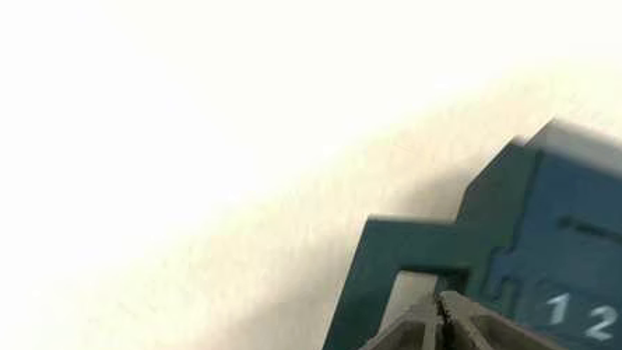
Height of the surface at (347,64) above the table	0.0 centimetres
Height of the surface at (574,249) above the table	8.8 centimetres
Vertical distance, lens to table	27.7 centimetres
